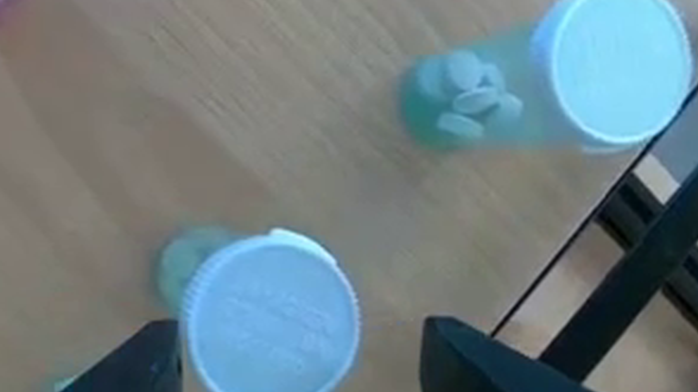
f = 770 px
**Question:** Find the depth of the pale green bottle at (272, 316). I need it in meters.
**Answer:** 0.112m.

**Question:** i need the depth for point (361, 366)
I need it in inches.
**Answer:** Its depth is about 7.2in.

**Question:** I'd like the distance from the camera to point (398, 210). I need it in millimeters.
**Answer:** The depth is 186mm.

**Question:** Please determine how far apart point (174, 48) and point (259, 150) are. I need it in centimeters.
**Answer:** Roughly 3.0cm in a straight line.

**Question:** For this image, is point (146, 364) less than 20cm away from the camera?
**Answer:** yep

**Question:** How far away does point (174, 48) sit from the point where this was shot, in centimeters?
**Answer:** 16.7cm from the camera.

